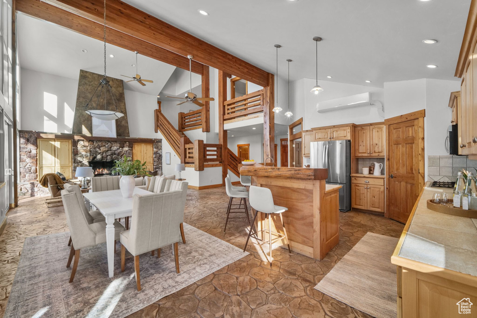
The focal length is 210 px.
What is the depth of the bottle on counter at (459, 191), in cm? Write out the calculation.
Endpoints: (462, 172), (455, 207)
Real span ≈ 31.8 cm
Apparent span = √((462 - 455)² + (207 - 172)²) = 36 px
Depth = focal length × real span / apparent span = 210 × 31.8 / 36 = 185.5 cm
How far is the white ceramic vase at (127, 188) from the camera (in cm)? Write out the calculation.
Endpoints: (127, 175), (127, 198)
Real span ≈ 31.7 cm
Apparent span = 198 - 175 = 23 px
Depth = focal length × real span / apparent span = 210 × 31.7 / 23 = 289.4 cm
